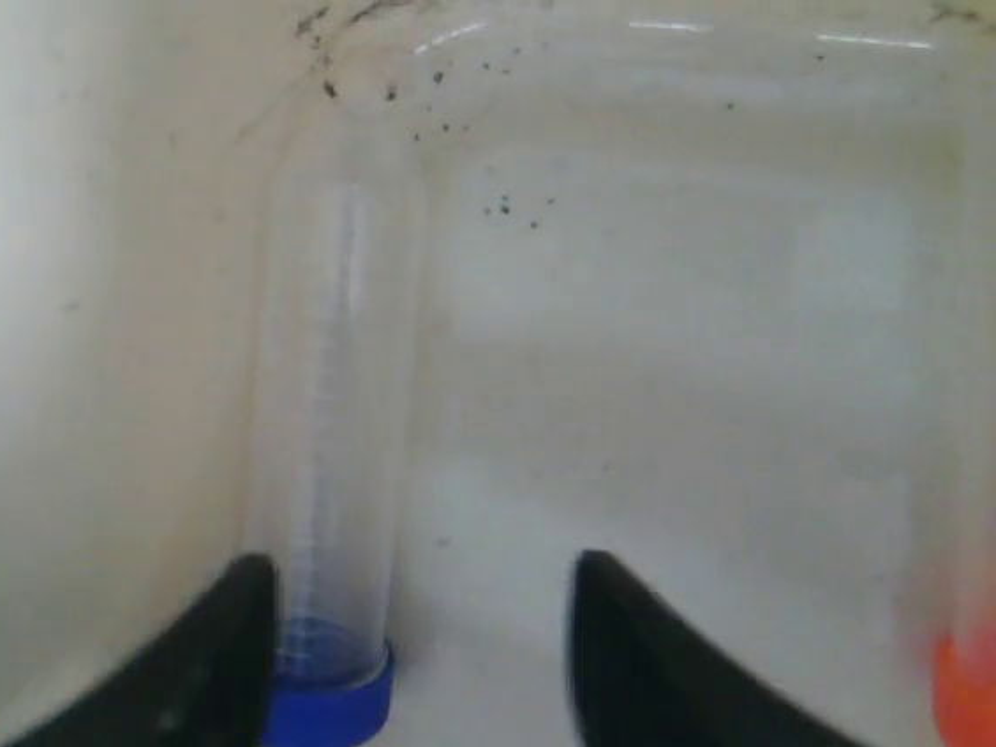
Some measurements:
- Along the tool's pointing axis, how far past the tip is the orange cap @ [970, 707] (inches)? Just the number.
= 0.4
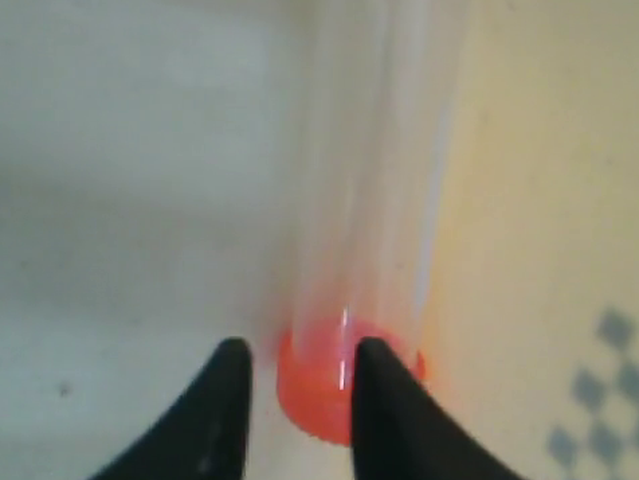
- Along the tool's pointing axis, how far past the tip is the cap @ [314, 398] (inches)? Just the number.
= 0.9
